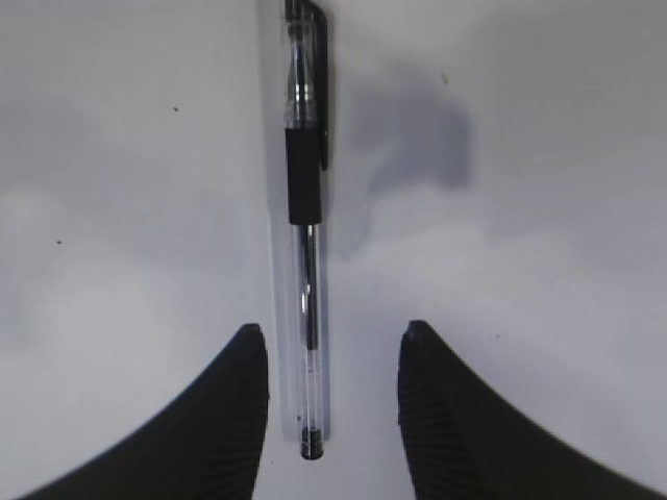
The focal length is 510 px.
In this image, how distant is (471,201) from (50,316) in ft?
0.48

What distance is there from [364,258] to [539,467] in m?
0.11

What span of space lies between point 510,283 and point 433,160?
1.93 inches

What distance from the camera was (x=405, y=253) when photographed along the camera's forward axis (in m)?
0.17

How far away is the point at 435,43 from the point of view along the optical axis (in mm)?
155

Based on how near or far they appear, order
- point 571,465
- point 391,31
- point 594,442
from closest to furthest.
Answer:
point 571,465 < point 391,31 < point 594,442

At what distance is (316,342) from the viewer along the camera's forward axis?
17.5 cm

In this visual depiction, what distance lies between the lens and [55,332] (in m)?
0.17

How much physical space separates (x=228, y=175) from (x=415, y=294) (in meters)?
0.07

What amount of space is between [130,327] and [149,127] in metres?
0.07

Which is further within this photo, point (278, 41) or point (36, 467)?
point (36, 467)

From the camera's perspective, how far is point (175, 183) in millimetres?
164

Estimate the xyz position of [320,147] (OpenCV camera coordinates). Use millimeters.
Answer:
(-5, -26, 157)

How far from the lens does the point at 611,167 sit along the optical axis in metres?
0.16

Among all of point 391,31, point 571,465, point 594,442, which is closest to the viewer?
point 571,465

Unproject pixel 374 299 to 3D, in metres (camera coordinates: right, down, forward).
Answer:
(0.013, 0.023, 0.172)

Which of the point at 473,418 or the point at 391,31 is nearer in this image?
the point at 473,418

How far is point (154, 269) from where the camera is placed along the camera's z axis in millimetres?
170

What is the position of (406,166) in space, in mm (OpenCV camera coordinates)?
(23, -21, 163)

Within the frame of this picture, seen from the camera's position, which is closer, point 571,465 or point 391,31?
point 571,465

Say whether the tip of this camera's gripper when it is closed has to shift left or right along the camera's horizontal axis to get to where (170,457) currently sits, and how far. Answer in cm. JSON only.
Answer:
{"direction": "left", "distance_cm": 2.1}

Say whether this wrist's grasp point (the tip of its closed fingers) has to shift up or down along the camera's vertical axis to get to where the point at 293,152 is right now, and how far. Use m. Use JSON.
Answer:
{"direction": "up", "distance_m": 0.049}

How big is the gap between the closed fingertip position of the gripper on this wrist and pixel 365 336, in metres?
0.06

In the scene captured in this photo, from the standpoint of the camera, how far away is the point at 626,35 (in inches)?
6.06

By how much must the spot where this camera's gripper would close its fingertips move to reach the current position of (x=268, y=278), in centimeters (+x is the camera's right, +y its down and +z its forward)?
(-2.1, -0.9, 5.0)

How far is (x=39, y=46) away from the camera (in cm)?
15.6

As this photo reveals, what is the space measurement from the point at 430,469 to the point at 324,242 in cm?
8.9
